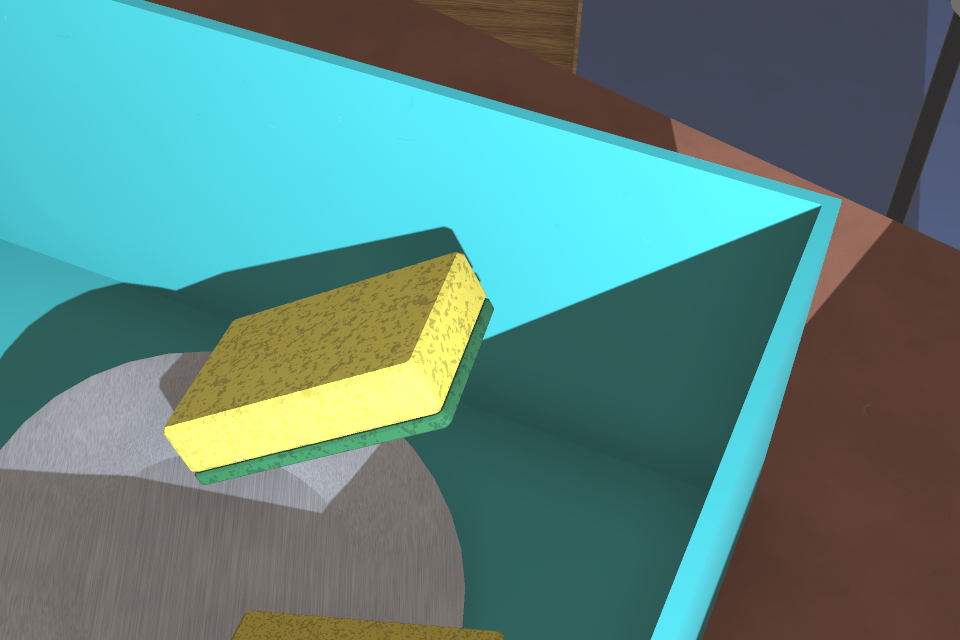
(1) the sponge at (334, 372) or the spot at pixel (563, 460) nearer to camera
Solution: the sponge at (334, 372)
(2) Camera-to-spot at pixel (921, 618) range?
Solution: about 0.514 m
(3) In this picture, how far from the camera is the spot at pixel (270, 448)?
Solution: about 0.461 m
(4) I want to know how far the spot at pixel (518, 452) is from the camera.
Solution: about 0.563 m
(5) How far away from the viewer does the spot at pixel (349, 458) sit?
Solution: about 0.530 m
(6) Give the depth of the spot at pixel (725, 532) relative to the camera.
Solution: about 0.392 m
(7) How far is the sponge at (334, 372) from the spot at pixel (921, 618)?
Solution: about 0.259 m
